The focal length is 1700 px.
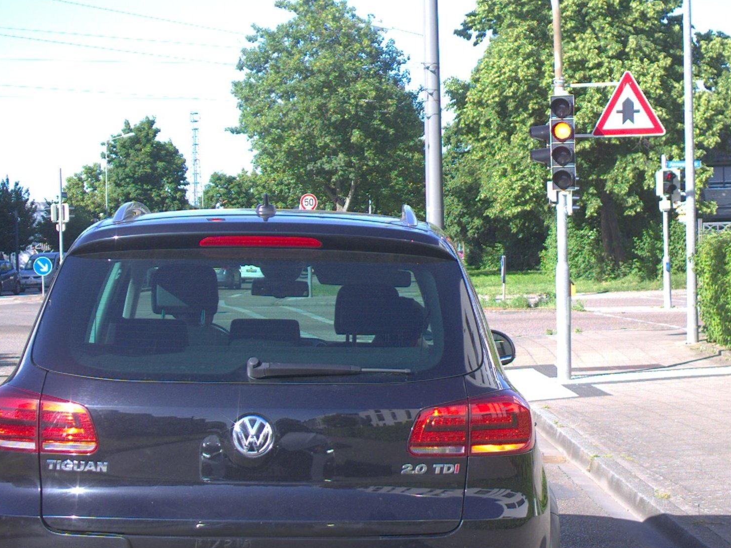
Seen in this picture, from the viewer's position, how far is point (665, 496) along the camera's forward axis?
10.1 metres

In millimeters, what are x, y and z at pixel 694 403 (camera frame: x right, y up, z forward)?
(3073, -1204, 15898)

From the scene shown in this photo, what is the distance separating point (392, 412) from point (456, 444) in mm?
206

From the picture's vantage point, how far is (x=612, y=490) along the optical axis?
11.4m

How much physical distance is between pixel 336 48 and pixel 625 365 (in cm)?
4773

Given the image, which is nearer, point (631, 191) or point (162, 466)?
point (162, 466)

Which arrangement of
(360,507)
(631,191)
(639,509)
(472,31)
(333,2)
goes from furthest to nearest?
(333,2)
(472,31)
(631,191)
(639,509)
(360,507)

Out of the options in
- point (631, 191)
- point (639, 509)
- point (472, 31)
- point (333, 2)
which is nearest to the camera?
point (639, 509)

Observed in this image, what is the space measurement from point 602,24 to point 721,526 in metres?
42.5

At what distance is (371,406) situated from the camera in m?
4.62

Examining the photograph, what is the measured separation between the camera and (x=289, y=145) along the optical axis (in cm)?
6772

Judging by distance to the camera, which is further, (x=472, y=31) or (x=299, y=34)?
(x=299, y=34)

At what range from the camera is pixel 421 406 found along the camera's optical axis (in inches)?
186

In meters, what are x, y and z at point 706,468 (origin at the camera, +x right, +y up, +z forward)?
(2.26, -1.28, 11.26)

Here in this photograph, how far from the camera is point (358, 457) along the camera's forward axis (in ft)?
15.4

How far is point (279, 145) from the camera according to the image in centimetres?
6721

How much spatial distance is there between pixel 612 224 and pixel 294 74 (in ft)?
50.6

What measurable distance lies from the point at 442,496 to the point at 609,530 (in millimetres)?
5191

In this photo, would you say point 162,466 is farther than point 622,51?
No

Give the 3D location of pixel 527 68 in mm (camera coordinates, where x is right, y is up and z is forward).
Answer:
(4607, 5821, 48542)

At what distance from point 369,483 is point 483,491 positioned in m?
0.34

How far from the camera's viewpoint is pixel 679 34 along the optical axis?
165ft

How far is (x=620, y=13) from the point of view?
49597 millimetres
